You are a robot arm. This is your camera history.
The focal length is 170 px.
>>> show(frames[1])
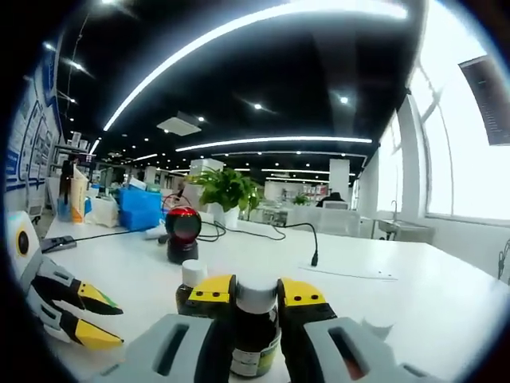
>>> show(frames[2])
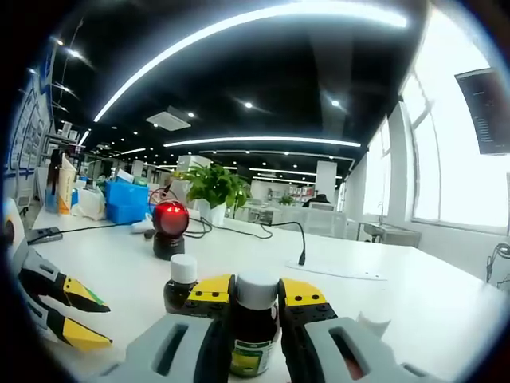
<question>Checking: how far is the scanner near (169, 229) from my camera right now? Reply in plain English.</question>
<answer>From where the picture was taken, the scanner near (169, 229) is about 0.33 m away.</answer>
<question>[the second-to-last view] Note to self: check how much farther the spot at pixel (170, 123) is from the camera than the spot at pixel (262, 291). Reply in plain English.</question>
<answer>Depth-wise, the spot at pixel (170, 123) exceeds the spot at pixel (262, 291) by 3.30 m.</answer>
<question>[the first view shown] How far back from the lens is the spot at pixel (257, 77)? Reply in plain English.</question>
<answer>From the lens, the spot at pixel (257, 77) is about 2.28 m away.</answer>
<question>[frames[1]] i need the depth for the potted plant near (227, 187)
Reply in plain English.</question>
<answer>Measured from the camera, the potted plant near (227, 187) is 0.80 m away.</answer>
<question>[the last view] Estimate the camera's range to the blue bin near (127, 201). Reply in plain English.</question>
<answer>The depth of the blue bin near (127, 201) is 0.45 m.</answer>
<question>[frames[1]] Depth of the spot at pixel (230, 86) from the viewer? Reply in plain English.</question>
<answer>From the lens, the spot at pixel (230, 86) is about 2.51 m away.</answer>
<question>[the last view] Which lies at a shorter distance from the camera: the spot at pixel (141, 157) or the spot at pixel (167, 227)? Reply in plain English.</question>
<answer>Of the spot at pixel (141, 157) and the spot at pixel (167, 227), the lower depth value goes to the spot at pixel (167, 227).</answer>
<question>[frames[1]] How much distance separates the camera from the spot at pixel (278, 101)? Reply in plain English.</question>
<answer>Measured from the camera, the spot at pixel (278, 101) is 2.84 m away.</answer>
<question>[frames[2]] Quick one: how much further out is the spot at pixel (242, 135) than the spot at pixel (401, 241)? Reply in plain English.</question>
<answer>Along the depth axis, the spot at pixel (242, 135) lies beyond the spot at pixel (401, 241) by 3.01 m.</answer>
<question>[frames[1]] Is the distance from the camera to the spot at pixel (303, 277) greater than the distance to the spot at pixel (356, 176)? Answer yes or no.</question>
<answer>no</answer>
